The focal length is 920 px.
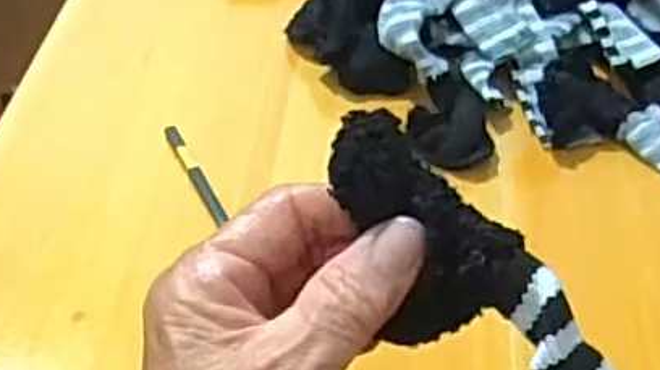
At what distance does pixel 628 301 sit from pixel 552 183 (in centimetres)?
9.1

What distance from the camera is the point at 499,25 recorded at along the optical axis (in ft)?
1.95

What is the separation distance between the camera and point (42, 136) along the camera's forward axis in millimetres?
538

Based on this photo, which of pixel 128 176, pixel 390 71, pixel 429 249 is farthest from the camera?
pixel 390 71

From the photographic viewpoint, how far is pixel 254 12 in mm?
645

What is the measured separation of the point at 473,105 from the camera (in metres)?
0.56

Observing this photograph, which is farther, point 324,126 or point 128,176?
point 324,126

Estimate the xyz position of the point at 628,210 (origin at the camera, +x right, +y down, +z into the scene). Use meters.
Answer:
(0.171, 0.015, 0.528)

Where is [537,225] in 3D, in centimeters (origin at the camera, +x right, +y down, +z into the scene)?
(11.8, 2.3, 52.3)

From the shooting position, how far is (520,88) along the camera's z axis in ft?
1.93

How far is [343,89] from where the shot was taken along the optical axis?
0.59 metres

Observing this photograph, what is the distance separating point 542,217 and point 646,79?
126mm

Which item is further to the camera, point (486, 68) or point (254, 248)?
point (486, 68)

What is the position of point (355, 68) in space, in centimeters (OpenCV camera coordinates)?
(1.5, -7.1, 57.5)

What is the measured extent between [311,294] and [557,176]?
1.067 ft

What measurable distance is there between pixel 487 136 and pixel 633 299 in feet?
0.43

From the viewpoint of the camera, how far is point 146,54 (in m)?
0.60

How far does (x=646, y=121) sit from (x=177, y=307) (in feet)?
1.30

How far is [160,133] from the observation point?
1.782 ft

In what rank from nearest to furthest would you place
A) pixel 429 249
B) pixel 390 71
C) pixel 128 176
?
1. pixel 429 249
2. pixel 128 176
3. pixel 390 71

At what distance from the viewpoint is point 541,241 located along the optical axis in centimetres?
51.6

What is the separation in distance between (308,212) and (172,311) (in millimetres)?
50

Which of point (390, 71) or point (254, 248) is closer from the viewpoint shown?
point (254, 248)
